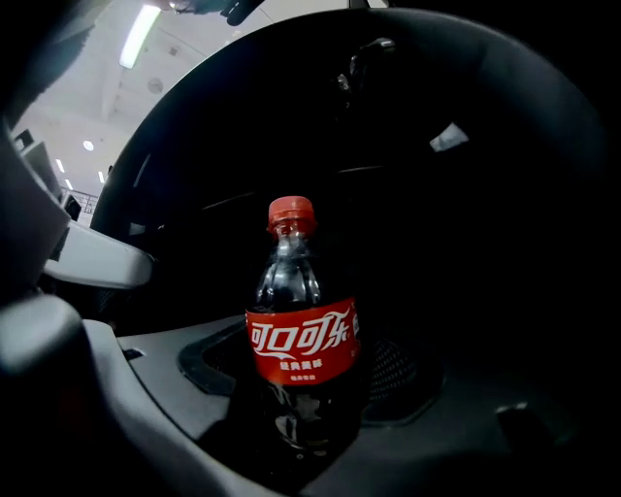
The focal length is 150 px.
Question: Camera-to-point at column 325, row 359 range?
Answer: 6.2 cm.

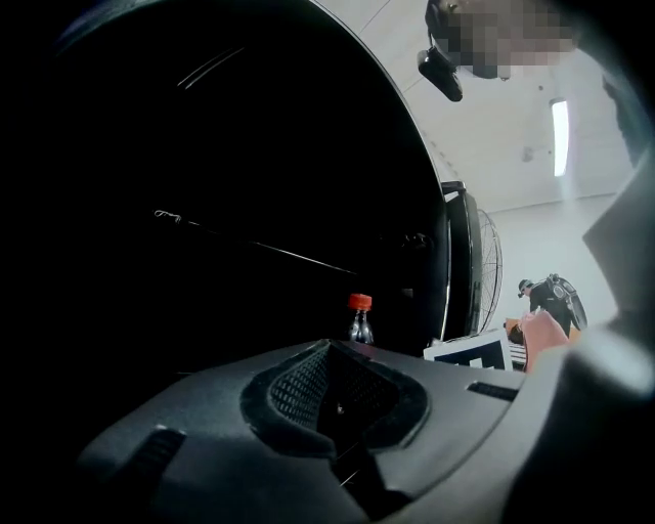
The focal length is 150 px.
Question: Camera-to-point at column 419, row 245 range?
Answer: 23.7 cm.

